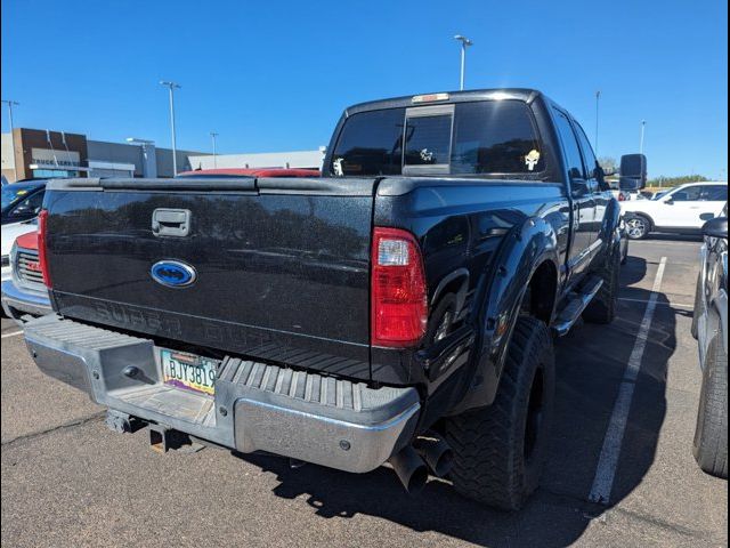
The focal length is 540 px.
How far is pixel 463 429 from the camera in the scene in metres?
2.53

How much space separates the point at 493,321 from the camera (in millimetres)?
2277

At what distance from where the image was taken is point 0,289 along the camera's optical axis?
5258 millimetres

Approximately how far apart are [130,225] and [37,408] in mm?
2358

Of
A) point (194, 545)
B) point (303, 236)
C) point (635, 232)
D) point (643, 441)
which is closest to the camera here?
point (303, 236)

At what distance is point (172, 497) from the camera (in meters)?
2.80

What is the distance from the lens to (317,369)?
2.08m

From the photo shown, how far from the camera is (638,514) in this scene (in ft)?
8.78

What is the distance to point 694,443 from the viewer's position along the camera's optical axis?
3121mm

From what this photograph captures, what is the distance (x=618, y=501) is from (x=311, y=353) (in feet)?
6.22

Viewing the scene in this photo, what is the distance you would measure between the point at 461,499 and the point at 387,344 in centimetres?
136

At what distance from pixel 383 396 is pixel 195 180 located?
1.17 metres

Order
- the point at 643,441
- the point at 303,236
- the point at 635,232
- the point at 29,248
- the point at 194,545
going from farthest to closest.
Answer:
the point at 635,232 > the point at 29,248 > the point at 643,441 > the point at 194,545 > the point at 303,236

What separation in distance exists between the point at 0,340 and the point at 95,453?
3.17 metres

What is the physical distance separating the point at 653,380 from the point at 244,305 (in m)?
3.83

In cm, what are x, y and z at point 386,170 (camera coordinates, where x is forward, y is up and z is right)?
(427, 82, 17)

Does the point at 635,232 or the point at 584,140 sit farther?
the point at 635,232

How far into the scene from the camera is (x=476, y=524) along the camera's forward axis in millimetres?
2609

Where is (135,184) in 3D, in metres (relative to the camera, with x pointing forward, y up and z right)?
(2.38, 0.40, -1.01)

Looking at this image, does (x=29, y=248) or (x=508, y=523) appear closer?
(x=508, y=523)

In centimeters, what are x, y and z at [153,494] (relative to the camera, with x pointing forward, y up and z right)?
(282, -115, -111)

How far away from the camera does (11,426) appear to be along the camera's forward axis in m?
3.64

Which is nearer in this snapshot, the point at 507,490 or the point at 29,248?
the point at 507,490
